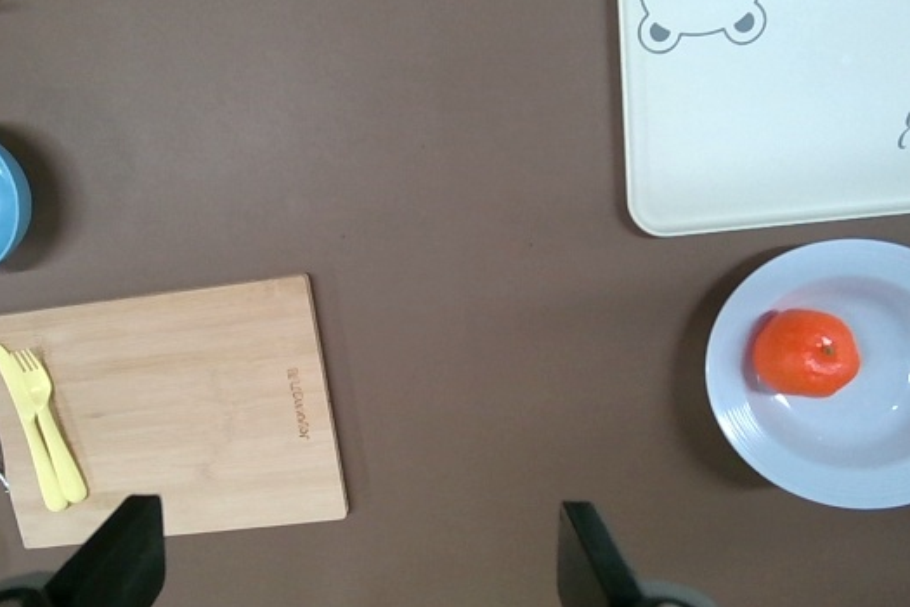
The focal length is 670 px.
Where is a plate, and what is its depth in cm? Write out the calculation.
Position in the image: (884, 460)
Edges: (829, 241), (829, 505)
Apparent size = 505 - 241 = 264 px
Physical size ≈ 24.1 cm
Distance from the camera = focal length * physical size / apparent size = 670 * 24.1 / 264 = 61.2 cm
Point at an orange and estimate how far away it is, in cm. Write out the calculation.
Position in the image: (806, 352)
Edges: (802, 309), (802, 396)
Apparent size = 396 - 309 = 87 px
Physical size ≈ 7.4 cm
Distance from the camera = focal length * physical size / apparent size = 670 * 7.4 / 87 = 57.0 cm
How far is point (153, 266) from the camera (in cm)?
61.7
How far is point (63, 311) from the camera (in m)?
0.617
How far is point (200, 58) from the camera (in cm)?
58.1
